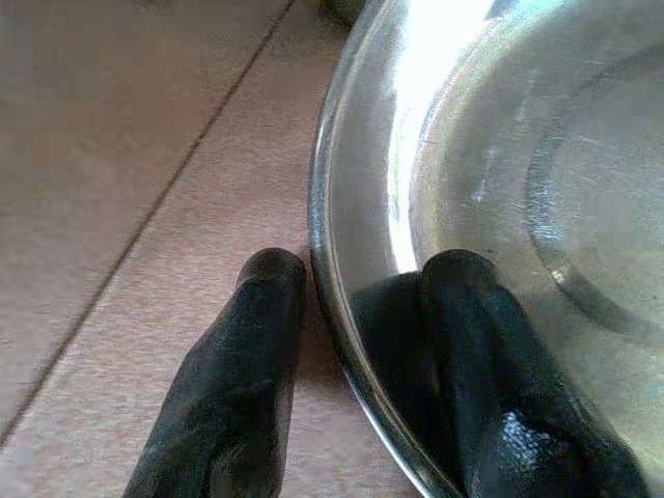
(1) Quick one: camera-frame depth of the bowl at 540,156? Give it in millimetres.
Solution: That's 113 millimetres.
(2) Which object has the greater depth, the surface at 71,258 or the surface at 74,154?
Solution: The more distant is the surface at 74,154.
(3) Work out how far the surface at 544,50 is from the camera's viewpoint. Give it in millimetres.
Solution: The surface at 544,50 sits about 118 millimetres away.
